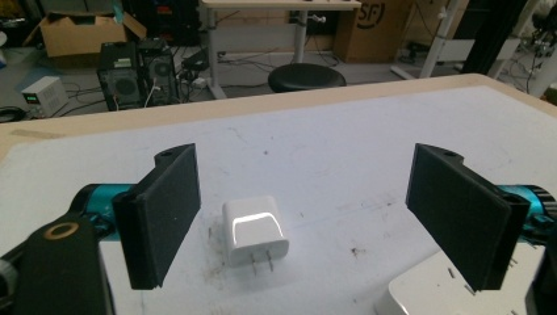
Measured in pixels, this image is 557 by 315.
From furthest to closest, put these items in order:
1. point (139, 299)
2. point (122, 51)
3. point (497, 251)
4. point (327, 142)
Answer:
point (122, 51) > point (327, 142) > point (139, 299) > point (497, 251)

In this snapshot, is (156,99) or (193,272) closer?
(193,272)

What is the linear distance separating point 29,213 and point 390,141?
0.409 meters

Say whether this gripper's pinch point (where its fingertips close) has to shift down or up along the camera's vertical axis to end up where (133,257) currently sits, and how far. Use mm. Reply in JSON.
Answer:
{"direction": "down", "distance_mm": 17}

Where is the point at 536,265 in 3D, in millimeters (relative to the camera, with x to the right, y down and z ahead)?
(197, 83, 216)

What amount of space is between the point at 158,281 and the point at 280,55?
2.721 metres

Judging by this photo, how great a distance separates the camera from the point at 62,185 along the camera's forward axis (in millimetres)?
282

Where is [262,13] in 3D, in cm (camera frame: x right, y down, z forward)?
(-12.8, -110.2, 217.5)

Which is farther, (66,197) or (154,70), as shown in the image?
(154,70)

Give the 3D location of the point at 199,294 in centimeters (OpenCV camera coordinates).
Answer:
(-5.9, 10.1, 20.9)

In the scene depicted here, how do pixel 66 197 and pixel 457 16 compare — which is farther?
pixel 457 16

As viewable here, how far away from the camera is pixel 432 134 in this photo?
1.362 feet

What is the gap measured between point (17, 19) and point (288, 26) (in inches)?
81.08

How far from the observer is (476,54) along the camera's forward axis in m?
1.295

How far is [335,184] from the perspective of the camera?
0.315 metres

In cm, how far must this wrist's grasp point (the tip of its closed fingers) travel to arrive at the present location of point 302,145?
25.7

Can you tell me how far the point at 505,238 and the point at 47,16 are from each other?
281.7 centimetres

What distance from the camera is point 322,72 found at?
1.144 meters

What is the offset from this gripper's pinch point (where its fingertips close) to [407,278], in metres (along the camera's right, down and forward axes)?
(0.081, 0.078, 0.086)

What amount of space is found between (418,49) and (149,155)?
121.82 inches

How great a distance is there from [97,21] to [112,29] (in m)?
0.167

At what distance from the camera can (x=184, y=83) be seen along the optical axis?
192.3 centimetres

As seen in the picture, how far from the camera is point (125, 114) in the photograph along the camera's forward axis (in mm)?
419

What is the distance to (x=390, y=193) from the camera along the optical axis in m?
0.310

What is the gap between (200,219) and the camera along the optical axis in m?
0.263

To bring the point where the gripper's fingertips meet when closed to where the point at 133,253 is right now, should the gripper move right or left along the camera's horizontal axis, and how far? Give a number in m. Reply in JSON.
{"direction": "left", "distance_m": 0.044}

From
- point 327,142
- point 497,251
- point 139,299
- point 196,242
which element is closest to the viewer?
point 497,251
